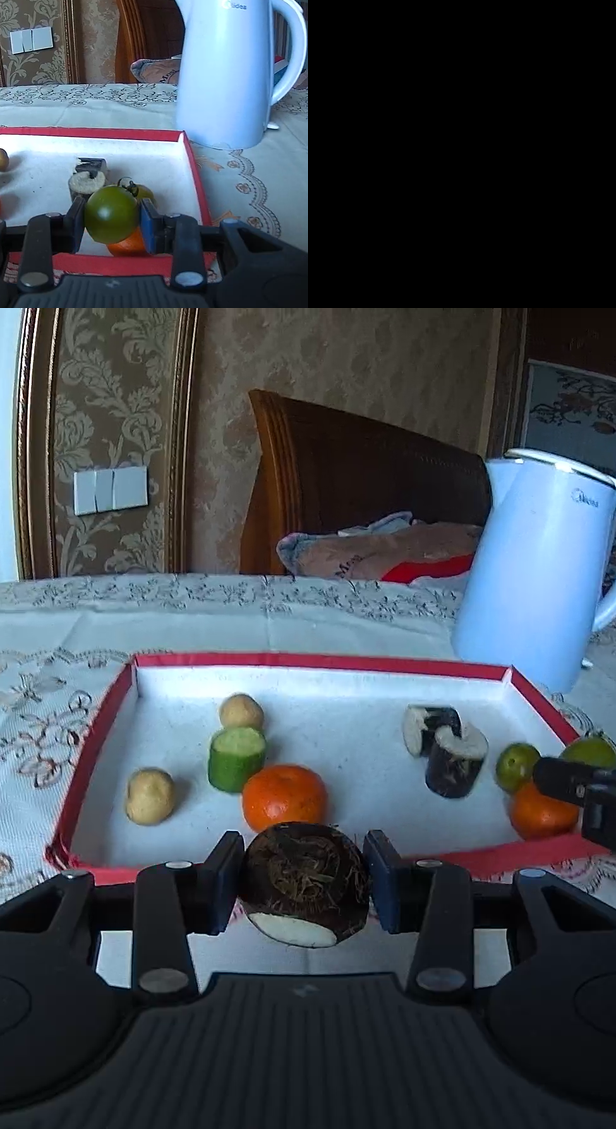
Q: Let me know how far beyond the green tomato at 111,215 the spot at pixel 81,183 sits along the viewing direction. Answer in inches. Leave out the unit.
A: 4.2
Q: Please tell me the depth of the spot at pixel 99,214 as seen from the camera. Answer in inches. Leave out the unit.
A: 4.9
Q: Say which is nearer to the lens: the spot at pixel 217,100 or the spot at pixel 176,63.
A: spot at pixel 217,100
